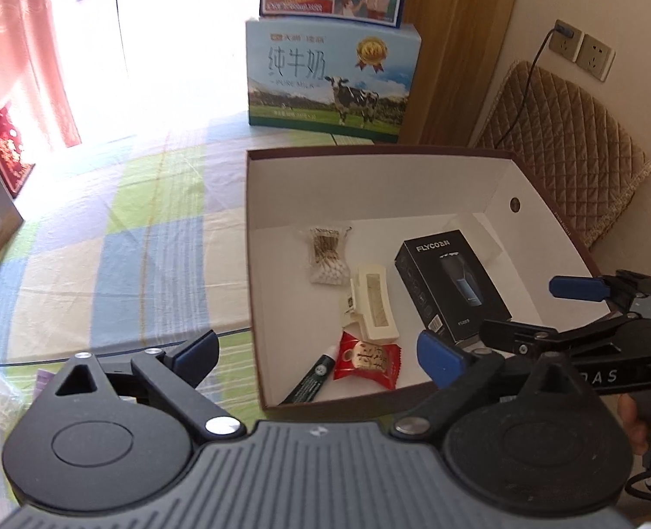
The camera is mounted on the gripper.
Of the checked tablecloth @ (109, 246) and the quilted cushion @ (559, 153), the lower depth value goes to the checked tablecloth.
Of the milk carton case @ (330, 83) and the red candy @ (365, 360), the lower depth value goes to the red candy.
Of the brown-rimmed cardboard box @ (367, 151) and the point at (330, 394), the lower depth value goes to the point at (330, 394).
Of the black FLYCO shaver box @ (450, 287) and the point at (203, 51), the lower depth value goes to the black FLYCO shaver box @ (450, 287).
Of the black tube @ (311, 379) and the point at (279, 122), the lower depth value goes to the black tube @ (311, 379).
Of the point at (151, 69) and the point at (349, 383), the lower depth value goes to the point at (349, 383).
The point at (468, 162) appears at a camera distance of 365 mm.
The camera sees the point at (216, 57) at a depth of 1310 mm.
